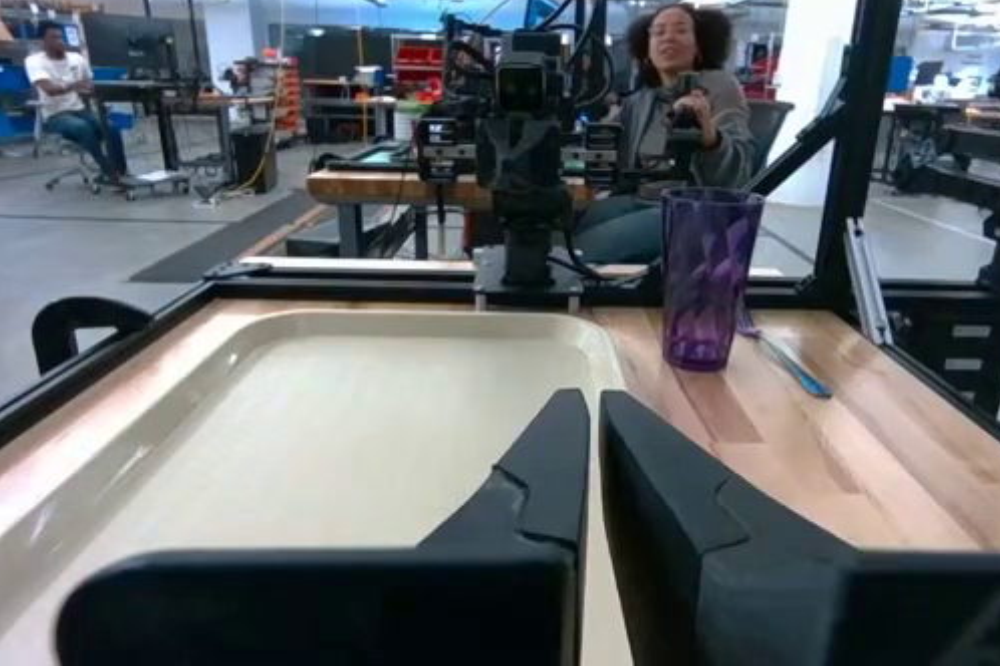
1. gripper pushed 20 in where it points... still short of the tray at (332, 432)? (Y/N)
N
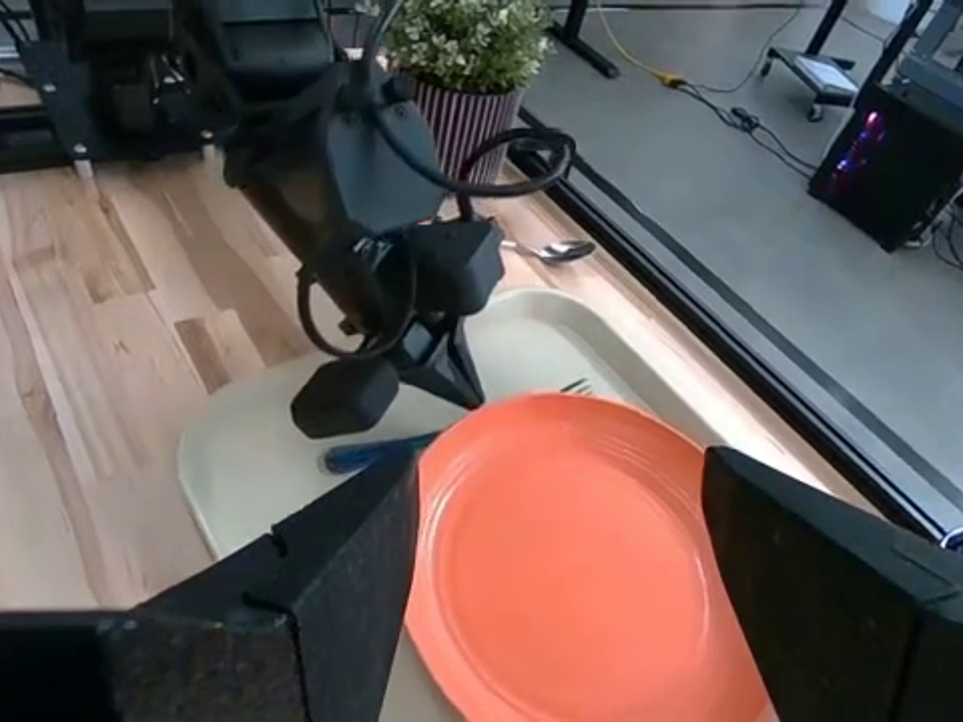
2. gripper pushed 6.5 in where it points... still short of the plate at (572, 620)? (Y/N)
Y
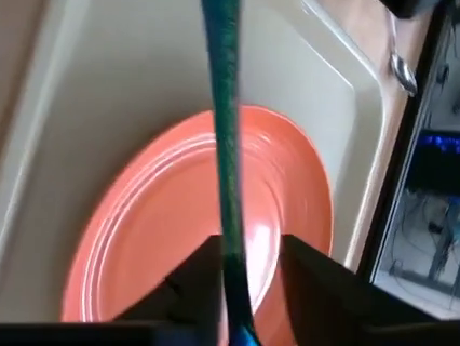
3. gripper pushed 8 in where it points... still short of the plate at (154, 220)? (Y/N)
N
